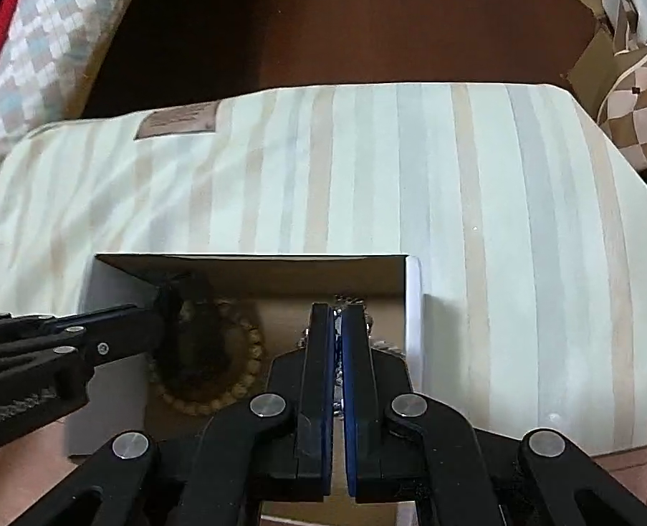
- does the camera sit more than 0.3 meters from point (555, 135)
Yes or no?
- No
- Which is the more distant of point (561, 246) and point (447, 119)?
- Point (447, 119) is further.
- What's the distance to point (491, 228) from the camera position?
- Point (491, 228) sits about 0.246 meters away.
